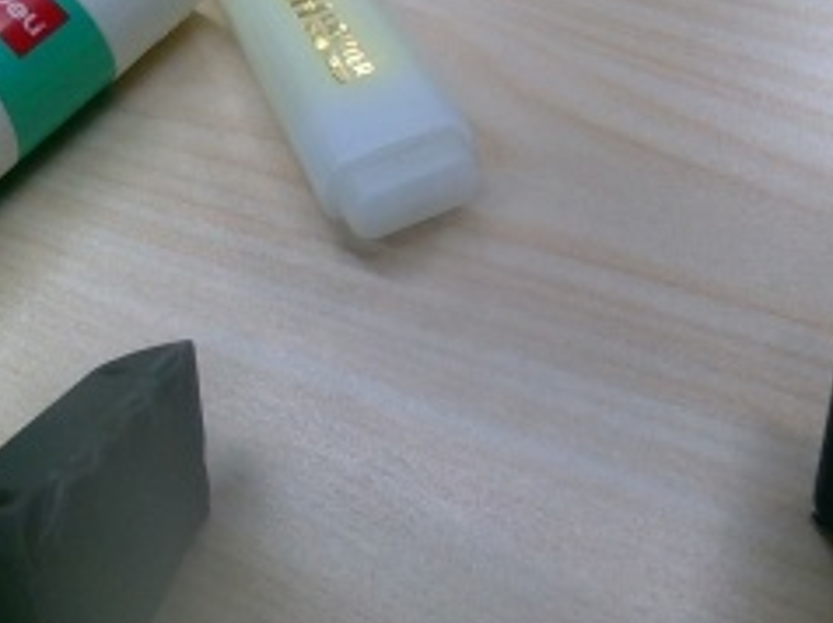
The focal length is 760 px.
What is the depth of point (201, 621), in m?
0.095
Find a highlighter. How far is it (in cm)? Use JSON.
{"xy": [372, 120], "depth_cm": 11.4}
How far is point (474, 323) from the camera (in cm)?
11.5
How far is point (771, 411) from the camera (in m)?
0.108
